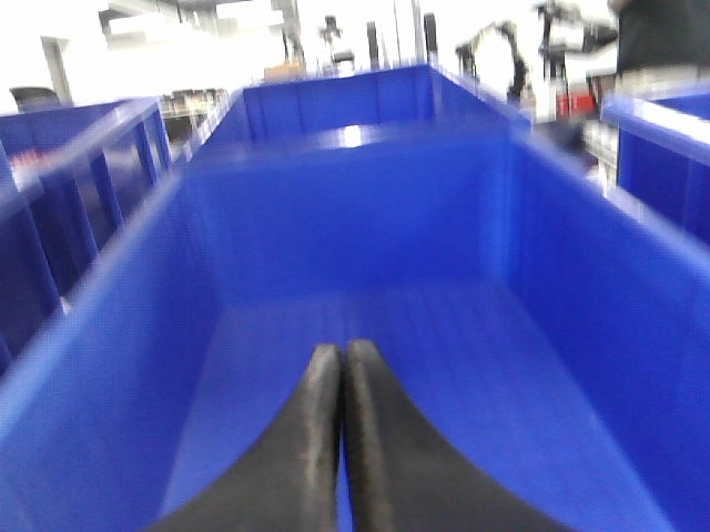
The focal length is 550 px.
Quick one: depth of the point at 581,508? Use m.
About 0.322 metres from the camera.

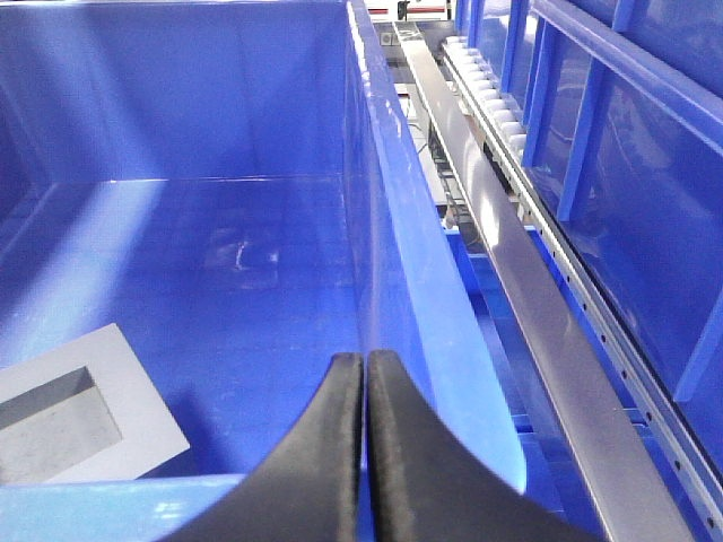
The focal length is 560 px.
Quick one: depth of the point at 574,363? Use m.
About 0.331 metres from the camera.

